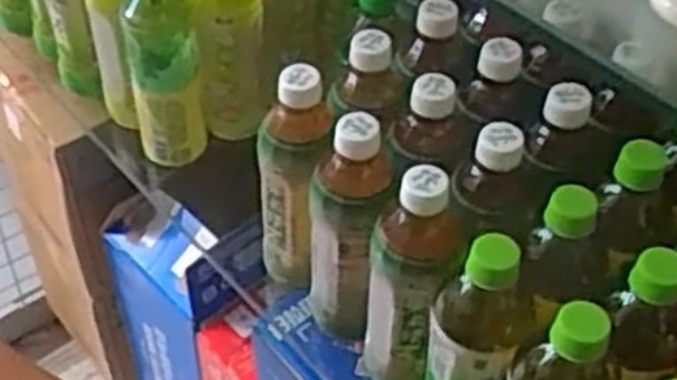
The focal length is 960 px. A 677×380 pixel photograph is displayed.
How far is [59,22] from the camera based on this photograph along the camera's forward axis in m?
0.912

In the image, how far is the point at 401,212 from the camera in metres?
0.635

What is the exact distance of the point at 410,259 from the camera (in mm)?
632

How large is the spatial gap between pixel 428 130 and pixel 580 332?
20.9cm

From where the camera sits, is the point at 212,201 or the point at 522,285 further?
the point at 212,201

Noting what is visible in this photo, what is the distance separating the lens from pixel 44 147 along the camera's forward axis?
104.6 cm

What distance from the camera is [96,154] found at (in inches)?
41.11

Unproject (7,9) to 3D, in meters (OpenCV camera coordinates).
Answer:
(-0.360, -0.196, 1.025)

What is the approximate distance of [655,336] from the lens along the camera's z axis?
0.600m

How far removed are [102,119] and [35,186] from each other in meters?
0.190

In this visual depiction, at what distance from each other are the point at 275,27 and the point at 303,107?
244 mm

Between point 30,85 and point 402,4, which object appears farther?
point 30,85

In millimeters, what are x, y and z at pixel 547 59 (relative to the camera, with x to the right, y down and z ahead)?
(163, -102, 755)

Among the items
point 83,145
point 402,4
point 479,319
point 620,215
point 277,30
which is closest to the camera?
point 479,319

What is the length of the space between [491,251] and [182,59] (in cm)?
36.2

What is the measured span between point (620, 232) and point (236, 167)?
489 mm

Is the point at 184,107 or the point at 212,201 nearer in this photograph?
the point at 184,107

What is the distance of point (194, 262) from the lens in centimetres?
94.9

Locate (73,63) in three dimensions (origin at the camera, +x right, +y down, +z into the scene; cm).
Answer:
(-26.7, -12.8, 95.2)

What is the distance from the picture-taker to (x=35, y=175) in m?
1.125

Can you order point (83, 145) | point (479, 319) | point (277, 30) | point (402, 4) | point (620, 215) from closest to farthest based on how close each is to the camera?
1. point (479, 319)
2. point (620, 215)
3. point (402, 4)
4. point (277, 30)
5. point (83, 145)

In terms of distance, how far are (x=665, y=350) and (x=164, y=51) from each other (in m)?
0.466

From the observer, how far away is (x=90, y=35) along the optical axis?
2.941ft
